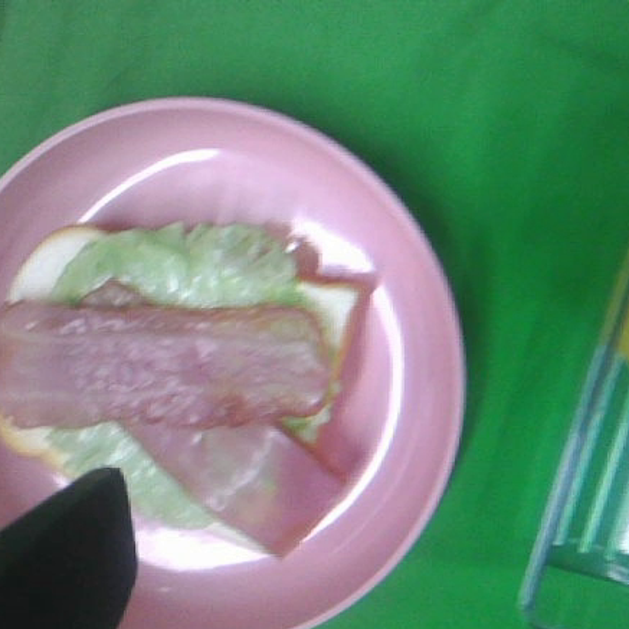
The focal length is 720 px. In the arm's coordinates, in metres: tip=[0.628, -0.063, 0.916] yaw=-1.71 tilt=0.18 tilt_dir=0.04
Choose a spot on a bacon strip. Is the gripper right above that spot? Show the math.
Bacon strip: pixel (140, 363)
Where the gripper would land: (400, 317)
Offset right in the picture: about -0.097 m
Offset up in the picture: about -0.016 m
Picture right, in the arm's axes = (cos(yaw), sin(yaw)) = (cos(-1.71), sin(-1.71)) = (-0.139, -0.990)
Picture up, in the arm's axes = (-sin(yaw), cos(yaw)) = (0.990, -0.139)
Move = offset right * picture right + offset up * picture up = -0.097 * (-0.139, -0.990) + (-0.016) * (0.990, -0.139) = (-0.002, 0.098) m
New position = tip + move = (0.628, -0.063) + (-0.002, 0.098) = (0.626, 0.035) m
Length of the move = sqrt((-0.002)^2 + 0.098^2) = 0.098 m
Lined up (within 0.02 m)? 0.098 >= 0.02, so no
